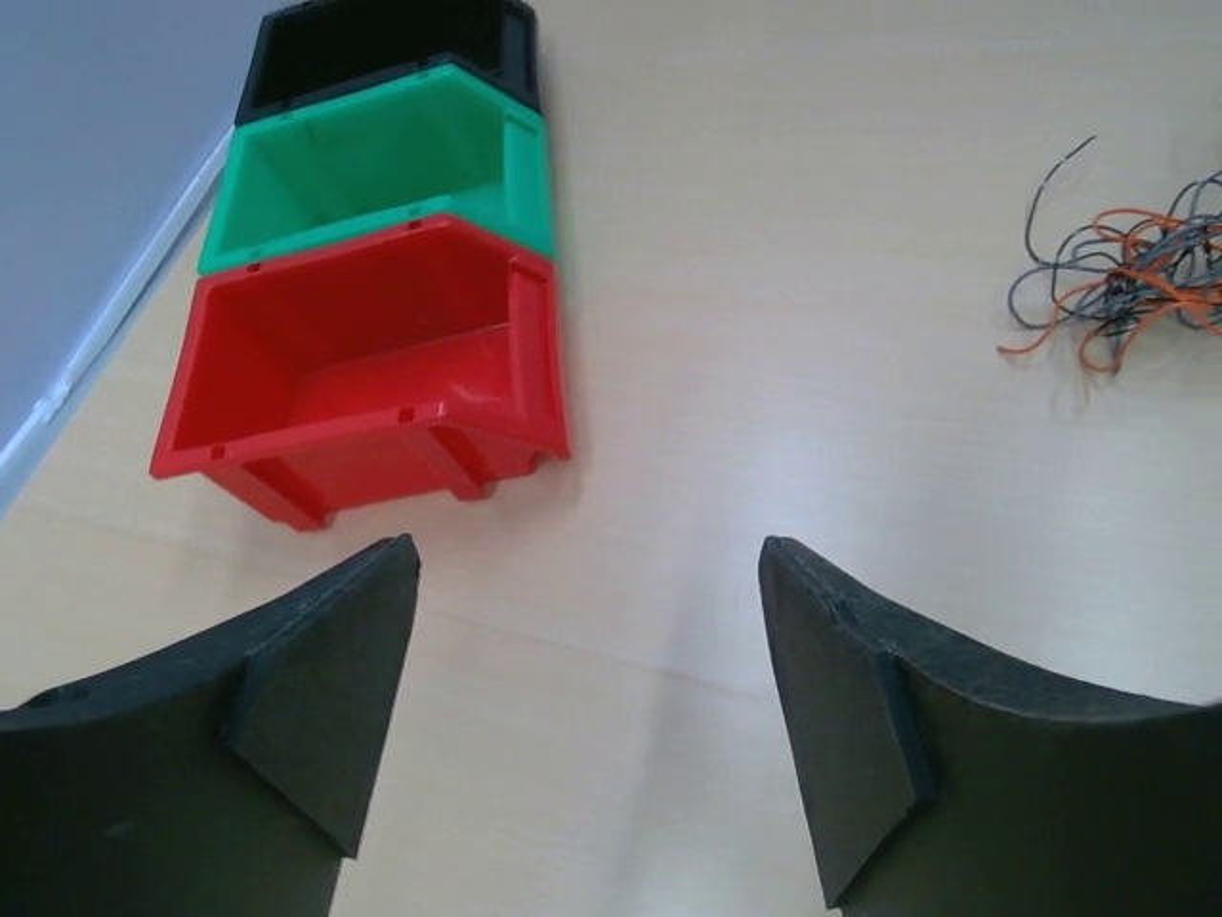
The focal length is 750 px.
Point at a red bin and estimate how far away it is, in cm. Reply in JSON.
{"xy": [375, 367], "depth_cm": 42.9}
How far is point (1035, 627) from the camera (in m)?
0.290
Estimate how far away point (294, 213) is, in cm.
46.8
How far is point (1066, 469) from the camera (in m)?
0.316
